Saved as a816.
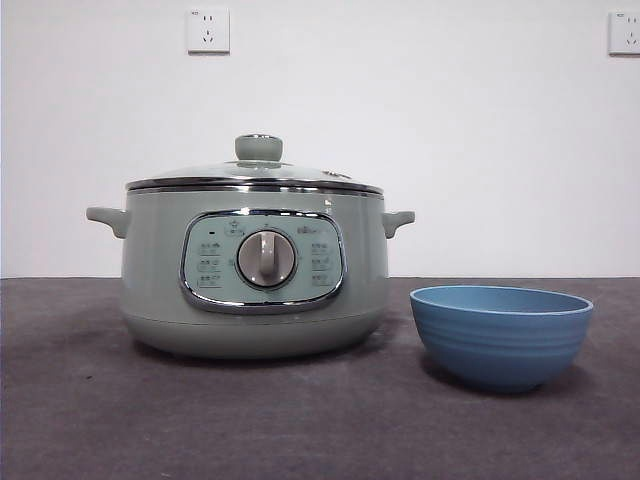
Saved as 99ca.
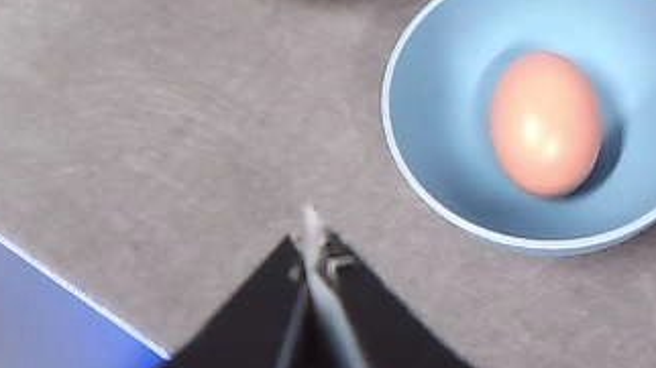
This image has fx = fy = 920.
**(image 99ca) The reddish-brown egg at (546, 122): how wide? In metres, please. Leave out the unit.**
0.041

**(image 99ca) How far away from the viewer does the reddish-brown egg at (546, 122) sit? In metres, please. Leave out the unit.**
0.351

